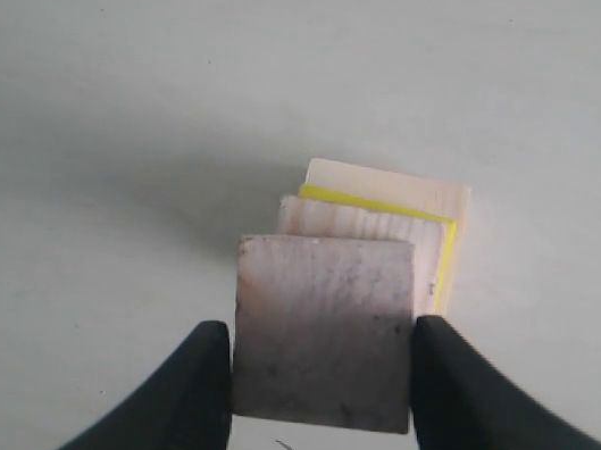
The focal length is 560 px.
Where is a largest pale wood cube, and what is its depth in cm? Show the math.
Position in the image: (324, 303)
Edges: (319, 424), (328, 239)
Size in the image = √((328 − 319)² + (424 − 239)²) = 185 px
Physical size ≈ 3.4 cm
Depth = focal length × physical size / size in the image = 560 × 3.4 / 185 = 10.3 cm
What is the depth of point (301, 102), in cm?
36.0
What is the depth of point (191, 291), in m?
0.374
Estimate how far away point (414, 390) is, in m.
0.112
